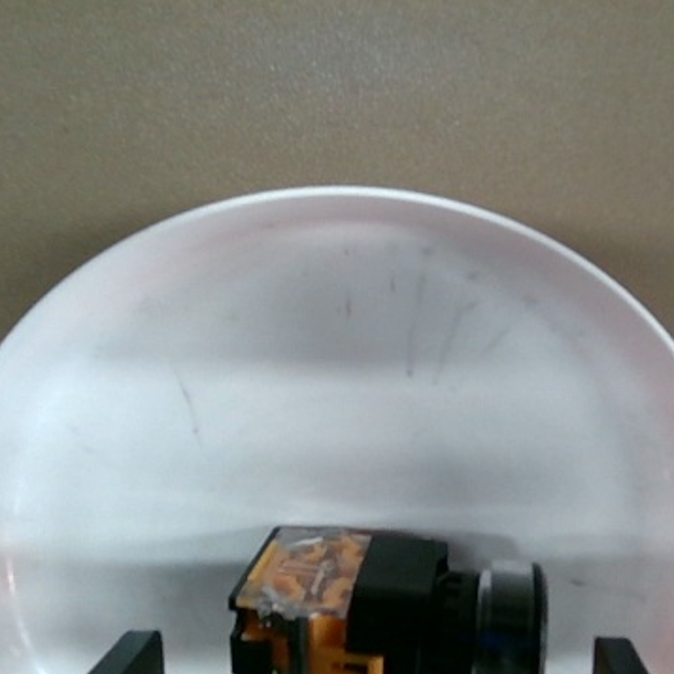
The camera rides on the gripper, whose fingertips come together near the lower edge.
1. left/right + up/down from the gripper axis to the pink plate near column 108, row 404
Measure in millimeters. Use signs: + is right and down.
[-64, -55]
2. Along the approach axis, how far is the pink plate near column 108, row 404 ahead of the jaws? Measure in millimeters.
12
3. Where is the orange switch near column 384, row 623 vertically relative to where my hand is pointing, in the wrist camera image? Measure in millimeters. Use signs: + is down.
-12
